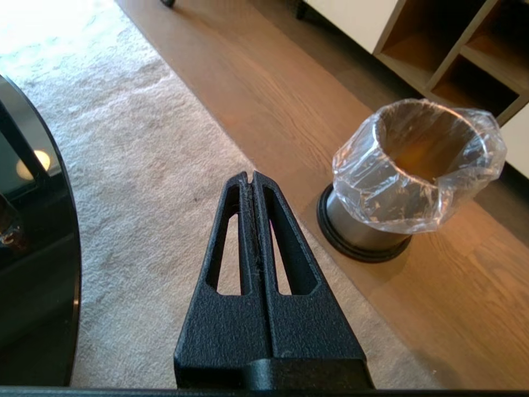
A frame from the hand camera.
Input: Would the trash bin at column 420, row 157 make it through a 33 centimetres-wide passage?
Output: yes
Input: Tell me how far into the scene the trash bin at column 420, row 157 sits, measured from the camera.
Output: 74.0 centimetres
